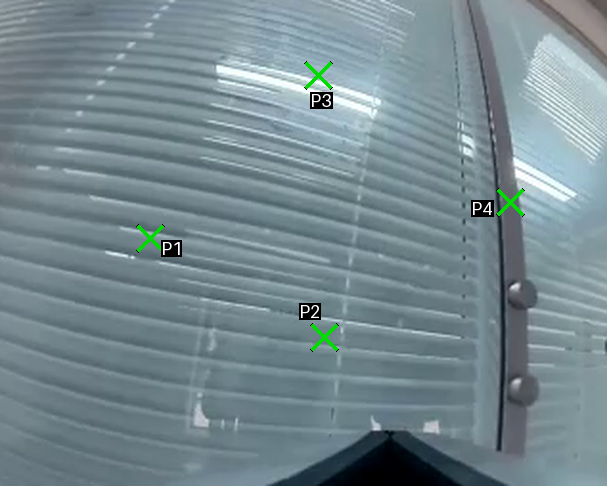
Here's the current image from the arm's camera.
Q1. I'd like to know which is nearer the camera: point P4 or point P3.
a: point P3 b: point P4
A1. b: point P4

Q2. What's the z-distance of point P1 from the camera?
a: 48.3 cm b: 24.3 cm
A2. b: 24.3 cm

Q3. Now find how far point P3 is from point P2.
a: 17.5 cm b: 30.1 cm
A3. b: 30.1 cm

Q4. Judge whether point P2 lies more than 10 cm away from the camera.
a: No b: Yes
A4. b: Yes

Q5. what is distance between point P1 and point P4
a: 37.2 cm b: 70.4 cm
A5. a: 37.2 cm

